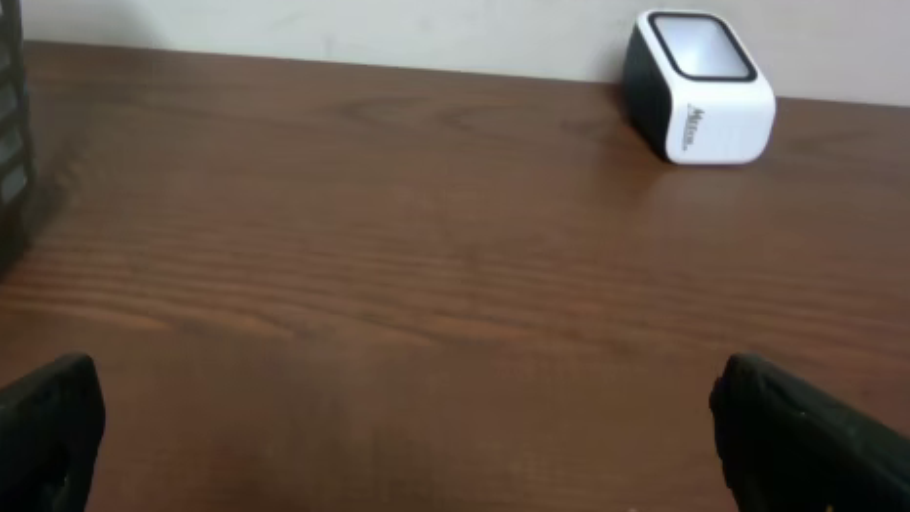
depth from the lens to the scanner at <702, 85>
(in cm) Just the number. 46.4
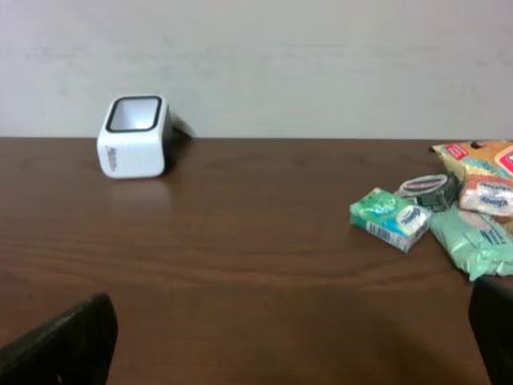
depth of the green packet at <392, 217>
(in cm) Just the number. 36.8
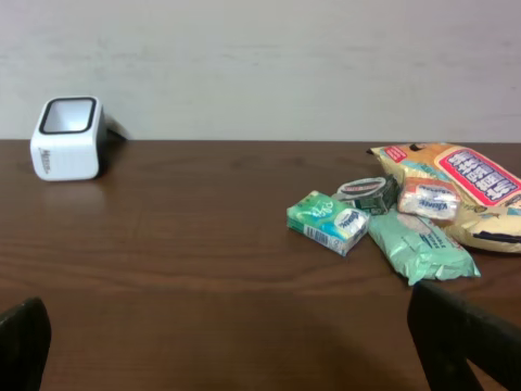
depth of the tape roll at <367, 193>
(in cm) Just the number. 39.9
